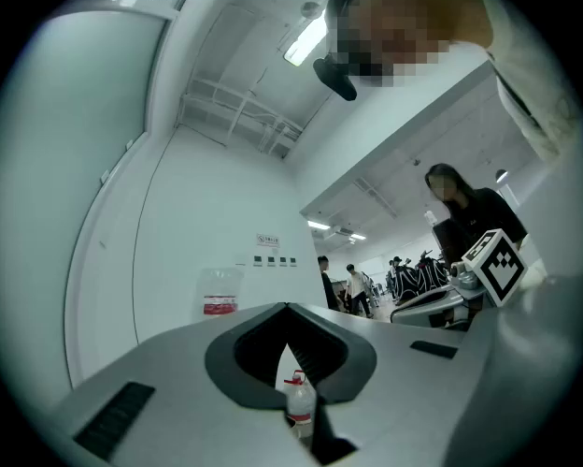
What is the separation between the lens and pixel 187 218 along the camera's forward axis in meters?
0.993

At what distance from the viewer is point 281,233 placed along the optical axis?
162.1cm

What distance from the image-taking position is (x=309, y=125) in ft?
6.655

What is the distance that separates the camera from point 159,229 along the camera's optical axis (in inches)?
31.83

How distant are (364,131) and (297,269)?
5.606 feet

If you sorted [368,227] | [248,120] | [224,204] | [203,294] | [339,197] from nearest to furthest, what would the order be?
[203,294] < [224,204] < [248,120] < [339,197] < [368,227]

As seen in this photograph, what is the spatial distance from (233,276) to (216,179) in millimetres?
1115

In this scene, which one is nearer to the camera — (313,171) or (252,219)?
(252,219)

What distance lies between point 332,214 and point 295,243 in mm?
3663

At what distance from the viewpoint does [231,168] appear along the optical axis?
1.574m

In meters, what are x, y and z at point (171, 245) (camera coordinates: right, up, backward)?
(-0.868, -0.089, -0.832)

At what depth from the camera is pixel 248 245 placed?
1.267 m

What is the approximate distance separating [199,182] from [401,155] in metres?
4.558

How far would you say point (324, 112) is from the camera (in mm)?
1803

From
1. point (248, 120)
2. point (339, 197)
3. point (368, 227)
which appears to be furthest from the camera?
point (368, 227)

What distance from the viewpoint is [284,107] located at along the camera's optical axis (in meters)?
1.811

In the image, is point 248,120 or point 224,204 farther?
point 248,120

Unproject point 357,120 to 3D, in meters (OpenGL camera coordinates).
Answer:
(0.797, 1.363, -1.332)

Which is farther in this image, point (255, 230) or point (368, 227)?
point (368, 227)

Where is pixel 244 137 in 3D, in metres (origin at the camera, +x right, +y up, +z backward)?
(-0.831, 1.707, -2.129)

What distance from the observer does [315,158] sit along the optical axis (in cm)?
198.0

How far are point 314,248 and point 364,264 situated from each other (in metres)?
5.164

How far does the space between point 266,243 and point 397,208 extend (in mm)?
5980
